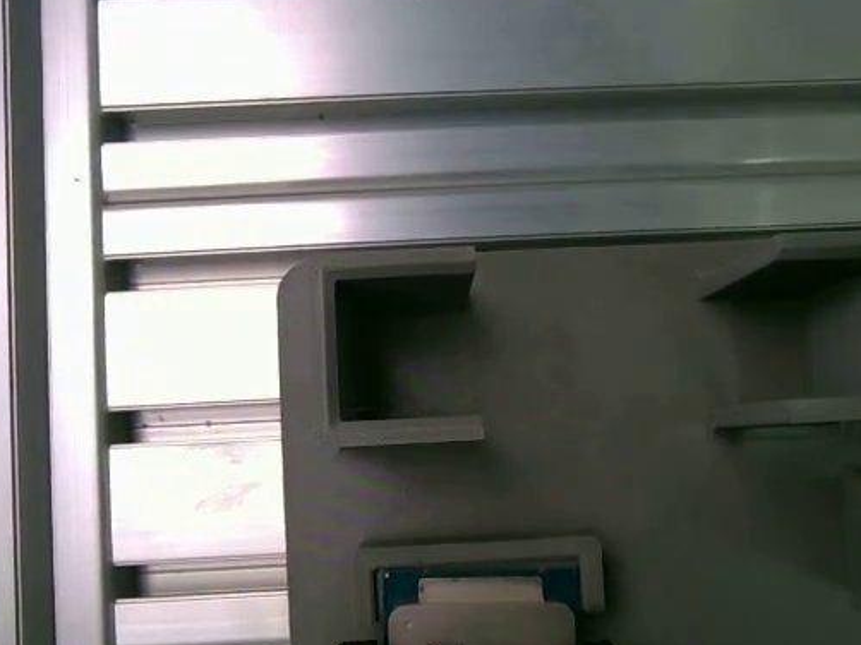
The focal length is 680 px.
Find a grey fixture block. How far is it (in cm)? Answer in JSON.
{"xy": [836, 319], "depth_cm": 16.1}
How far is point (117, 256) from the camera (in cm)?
17.9
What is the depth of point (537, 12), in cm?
18.3
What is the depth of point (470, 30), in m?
0.18
